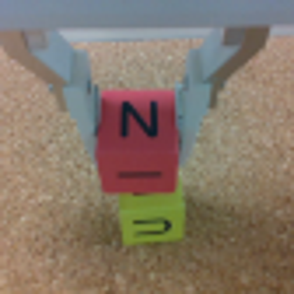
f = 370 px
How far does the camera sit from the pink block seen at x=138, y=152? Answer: I'd estimate 16.4 centimeters.
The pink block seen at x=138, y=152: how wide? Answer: I'd say 3.5 centimeters.
